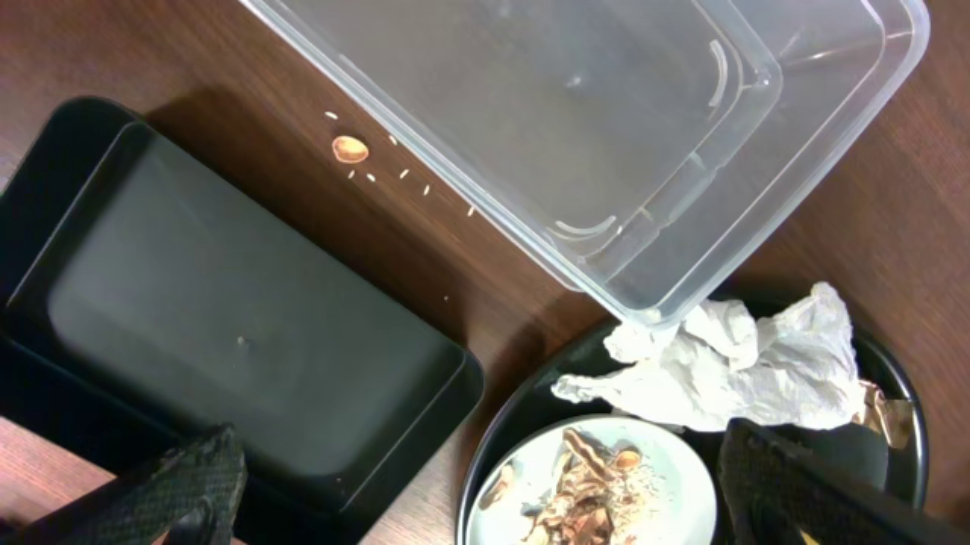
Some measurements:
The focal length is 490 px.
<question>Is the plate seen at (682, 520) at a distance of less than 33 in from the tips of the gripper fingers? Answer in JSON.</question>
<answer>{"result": true}</answer>
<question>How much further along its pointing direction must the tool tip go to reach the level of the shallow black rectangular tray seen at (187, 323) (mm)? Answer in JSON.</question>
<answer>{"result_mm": 195}</answer>
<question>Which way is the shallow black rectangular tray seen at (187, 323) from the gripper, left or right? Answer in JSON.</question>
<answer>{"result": "left"}</answer>
